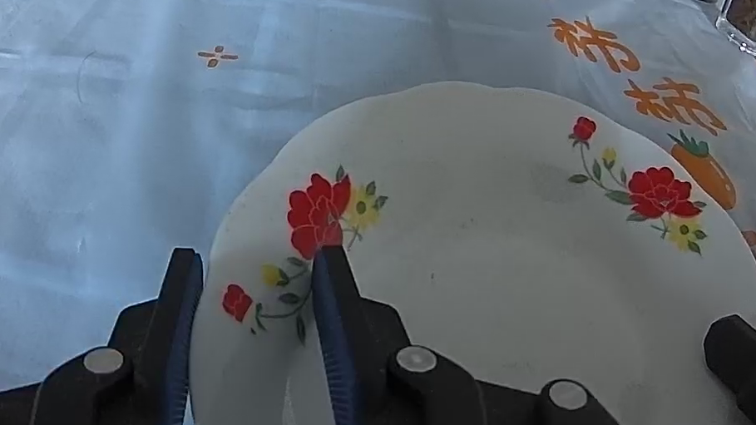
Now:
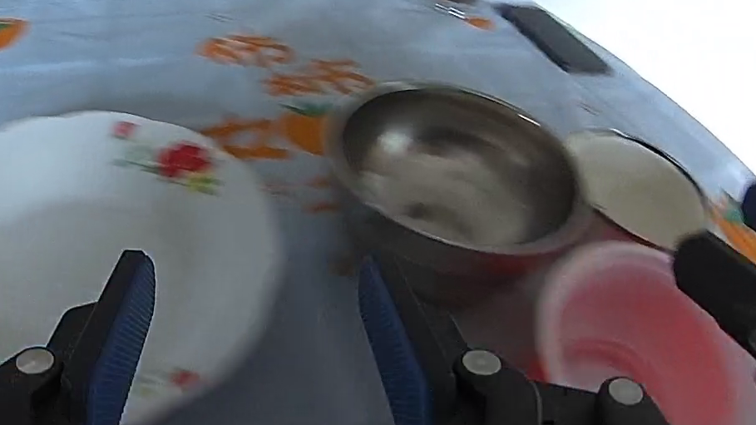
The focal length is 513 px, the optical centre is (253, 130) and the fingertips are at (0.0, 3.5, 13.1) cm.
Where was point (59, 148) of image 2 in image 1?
[491, 142]
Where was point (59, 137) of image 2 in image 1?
[489, 124]
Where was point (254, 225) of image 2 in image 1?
out of view
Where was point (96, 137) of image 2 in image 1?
[544, 134]
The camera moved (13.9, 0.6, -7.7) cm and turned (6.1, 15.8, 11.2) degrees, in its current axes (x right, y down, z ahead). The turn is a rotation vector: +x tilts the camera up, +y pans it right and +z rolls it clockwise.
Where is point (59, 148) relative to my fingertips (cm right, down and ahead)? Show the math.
Match in image 1: (491, 142)
Lens distortion: too large to triangulate
Depth ≈ 25.1 cm
Right of the camera ≈ -10.0 cm
Down from the camera ≈ 0.9 cm
From the fingertips = (right, down, depth) − fingertips = (-10.0, 0.9, 25.1) − (0.0, 3.5, 13.1) = (-10.0, -2.6, 12.0) cm
Between the fingers? no
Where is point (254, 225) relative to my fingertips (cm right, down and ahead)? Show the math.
Match in image 1: out of view, so can't triangulate
Depth ≈ 20.2 cm
Right of the camera = (x − centre x) × depth / focal length = (254 − 253) × 20.2 / 513 = 0.0 cm
Down from the camera = (y − centre y) × depth / focal length = (225 − 130) × 20.2 / 513 = 3.7 cm
From the fingertips = (right, down, depth) − fingertips = (0.0, 3.7, 20.2) − (0.0, 3.5, 13.1) = (0.0, 0.2, 7.1) cm
Between the fingers? no
